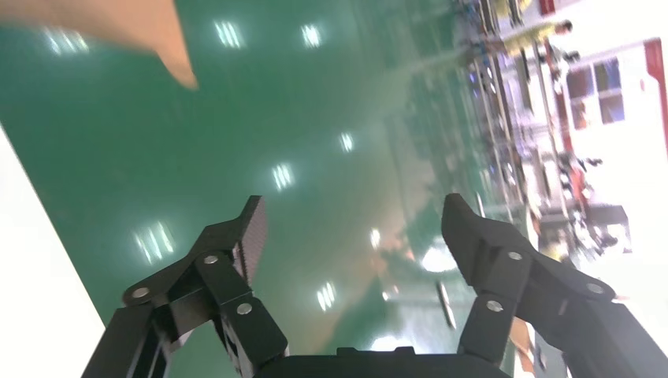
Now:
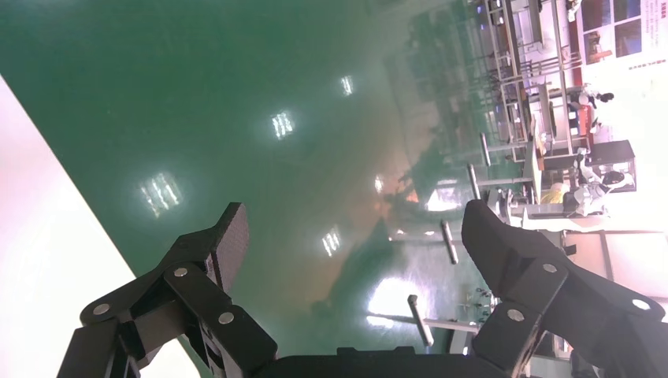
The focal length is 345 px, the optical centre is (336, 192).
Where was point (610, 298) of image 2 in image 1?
on the gripper
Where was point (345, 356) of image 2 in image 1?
on the gripper
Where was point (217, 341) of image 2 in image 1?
on the gripper
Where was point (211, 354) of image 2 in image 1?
on the gripper
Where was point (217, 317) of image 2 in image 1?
on the gripper
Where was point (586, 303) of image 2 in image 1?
on the gripper
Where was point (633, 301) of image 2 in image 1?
on the gripper
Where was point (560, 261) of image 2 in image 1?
on the gripper
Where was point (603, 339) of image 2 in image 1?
on the gripper
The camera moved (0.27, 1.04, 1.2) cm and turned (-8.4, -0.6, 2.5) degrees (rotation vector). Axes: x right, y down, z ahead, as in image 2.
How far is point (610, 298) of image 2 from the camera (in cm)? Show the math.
Match in image 1: it moves with the camera, so can't triangulate
Depth by eye ~ 8.7 cm
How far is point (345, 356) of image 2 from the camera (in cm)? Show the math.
Match in image 1: it moves with the camera, so can't triangulate
Depth by eye ~ 6.9 cm
